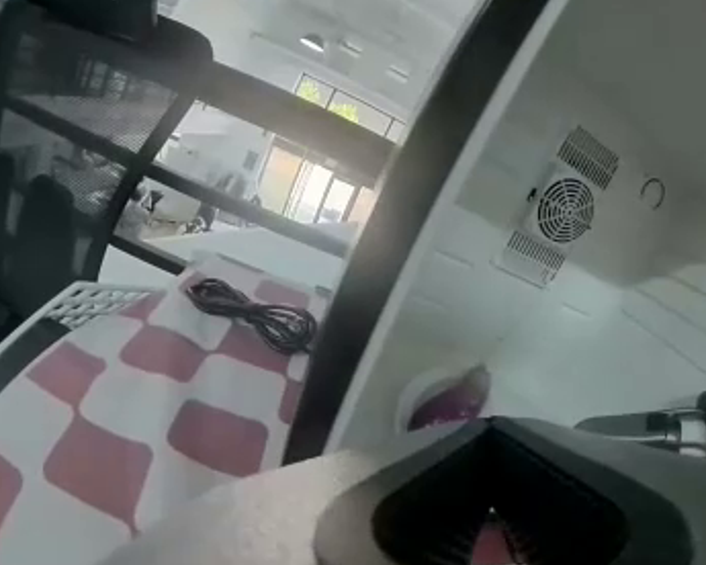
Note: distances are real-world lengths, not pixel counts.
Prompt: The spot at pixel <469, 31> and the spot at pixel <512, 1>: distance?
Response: ~0.9 inches

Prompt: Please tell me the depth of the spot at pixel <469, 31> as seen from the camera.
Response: ~3.9 inches

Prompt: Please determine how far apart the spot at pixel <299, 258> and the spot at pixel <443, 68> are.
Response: ~23.8 inches

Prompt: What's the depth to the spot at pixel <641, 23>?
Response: ~4.4 inches

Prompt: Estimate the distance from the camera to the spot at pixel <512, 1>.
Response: ~3.5 inches

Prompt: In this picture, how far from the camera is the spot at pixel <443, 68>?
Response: ~4.2 inches

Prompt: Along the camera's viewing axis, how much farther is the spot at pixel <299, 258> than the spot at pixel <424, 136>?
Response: ~22.7 inches

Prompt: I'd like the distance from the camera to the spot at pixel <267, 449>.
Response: ~11.7 inches

